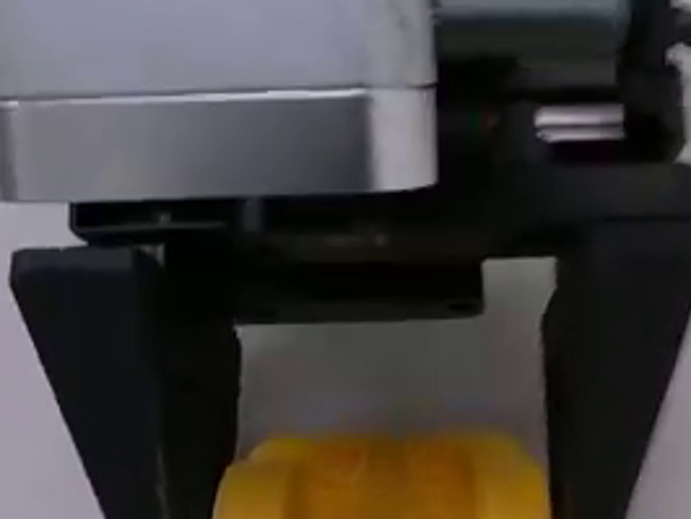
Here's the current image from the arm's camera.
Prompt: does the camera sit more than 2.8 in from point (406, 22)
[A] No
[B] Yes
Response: B

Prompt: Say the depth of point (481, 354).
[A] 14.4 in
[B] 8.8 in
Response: B

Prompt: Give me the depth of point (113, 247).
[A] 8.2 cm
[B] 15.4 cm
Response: B

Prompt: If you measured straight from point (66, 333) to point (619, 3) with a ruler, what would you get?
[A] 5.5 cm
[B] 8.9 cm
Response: B

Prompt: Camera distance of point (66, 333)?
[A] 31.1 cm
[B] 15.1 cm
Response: B

